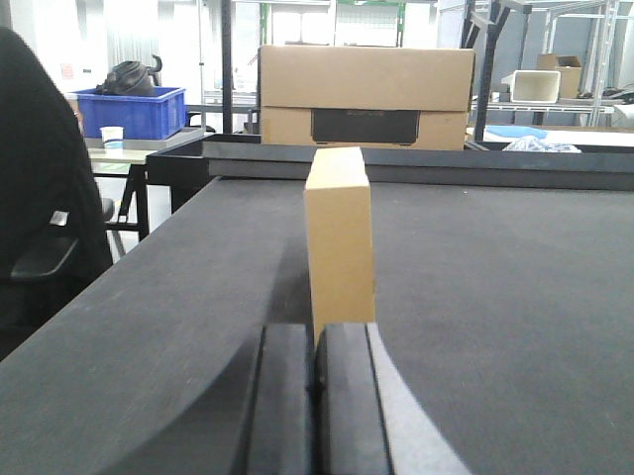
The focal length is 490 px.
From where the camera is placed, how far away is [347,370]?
9.6 centimetres

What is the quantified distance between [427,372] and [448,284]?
0.198 metres

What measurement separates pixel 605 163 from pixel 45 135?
1.227 meters

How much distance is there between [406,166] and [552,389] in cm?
75.8

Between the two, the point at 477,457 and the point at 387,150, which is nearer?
the point at 477,457

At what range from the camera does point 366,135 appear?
1.129 meters

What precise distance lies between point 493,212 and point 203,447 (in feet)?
3.007

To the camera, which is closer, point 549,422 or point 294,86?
point 549,422

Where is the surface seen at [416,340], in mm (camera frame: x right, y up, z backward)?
(101, -116, -466)

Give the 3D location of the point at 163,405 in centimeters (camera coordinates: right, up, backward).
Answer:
(-10.8, -13.9, -36.6)

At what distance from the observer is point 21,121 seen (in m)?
1.012

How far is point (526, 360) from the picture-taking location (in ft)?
1.442

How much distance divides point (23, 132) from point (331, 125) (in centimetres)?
65.1

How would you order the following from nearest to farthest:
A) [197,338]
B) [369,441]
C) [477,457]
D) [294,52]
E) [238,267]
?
[369,441]
[477,457]
[197,338]
[238,267]
[294,52]

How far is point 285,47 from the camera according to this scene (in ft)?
3.478

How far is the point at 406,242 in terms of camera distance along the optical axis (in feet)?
2.427

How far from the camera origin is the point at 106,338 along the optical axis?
45.9 cm

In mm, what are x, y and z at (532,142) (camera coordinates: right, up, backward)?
(839, 286, -1860)

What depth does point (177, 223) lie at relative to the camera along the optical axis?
81.7 cm

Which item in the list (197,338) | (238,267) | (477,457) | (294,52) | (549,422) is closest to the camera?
(477,457)

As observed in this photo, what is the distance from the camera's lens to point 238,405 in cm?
8.5

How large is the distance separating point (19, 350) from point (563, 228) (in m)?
0.800

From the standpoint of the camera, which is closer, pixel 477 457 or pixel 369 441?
pixel 369 441
